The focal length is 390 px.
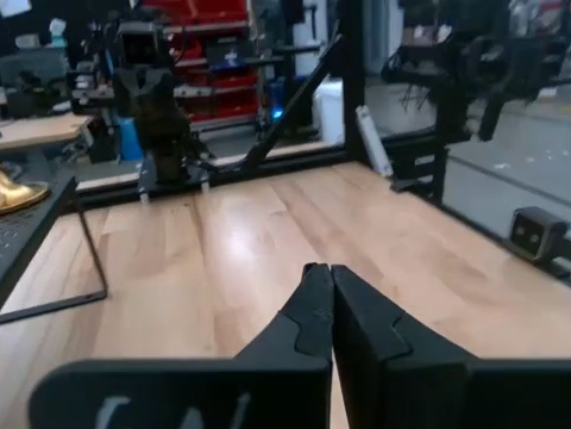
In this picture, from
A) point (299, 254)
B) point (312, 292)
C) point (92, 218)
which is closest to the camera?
point (312, 292)

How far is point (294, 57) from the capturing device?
4205 mm

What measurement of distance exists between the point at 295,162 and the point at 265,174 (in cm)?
6.3

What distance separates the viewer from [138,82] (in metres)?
0.49

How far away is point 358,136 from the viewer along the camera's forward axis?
30.06 inches

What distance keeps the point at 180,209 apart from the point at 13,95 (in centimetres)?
220.6

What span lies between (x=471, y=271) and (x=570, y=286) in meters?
0.09

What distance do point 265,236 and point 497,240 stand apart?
0.960 feet

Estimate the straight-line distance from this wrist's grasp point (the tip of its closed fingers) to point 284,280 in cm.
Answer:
32.1

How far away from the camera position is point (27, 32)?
347.8 cm

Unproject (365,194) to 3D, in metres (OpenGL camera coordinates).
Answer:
(0.131, 0.032, -0.625)

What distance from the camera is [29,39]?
10.948 ft

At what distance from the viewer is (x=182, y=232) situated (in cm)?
56.1

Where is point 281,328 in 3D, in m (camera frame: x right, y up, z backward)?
(-0.001, -0.020, -0.069)

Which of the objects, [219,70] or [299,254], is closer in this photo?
[299,254]

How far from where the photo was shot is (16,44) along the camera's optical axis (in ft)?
11.46

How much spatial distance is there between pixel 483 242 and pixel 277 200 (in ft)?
1.03

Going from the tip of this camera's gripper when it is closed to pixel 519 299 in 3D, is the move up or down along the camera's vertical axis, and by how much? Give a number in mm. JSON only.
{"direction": "down", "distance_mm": 62}

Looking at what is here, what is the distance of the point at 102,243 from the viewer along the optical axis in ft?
1.82

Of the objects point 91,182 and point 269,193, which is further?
point 91,182

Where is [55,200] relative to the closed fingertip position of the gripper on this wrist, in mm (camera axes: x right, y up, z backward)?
(-205, 31, -216)

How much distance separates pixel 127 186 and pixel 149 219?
6.15 inches

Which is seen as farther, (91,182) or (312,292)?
(91,182)

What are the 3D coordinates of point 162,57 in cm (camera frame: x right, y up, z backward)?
(-16.8, 21.4, -53.1)

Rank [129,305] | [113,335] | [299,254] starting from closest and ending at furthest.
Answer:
[113,335] < [129,305] < [299,254]

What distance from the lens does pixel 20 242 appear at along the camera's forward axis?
257 millimetres

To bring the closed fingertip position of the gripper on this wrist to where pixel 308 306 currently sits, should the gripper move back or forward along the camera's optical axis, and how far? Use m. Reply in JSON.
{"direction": "back", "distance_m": 0.032}
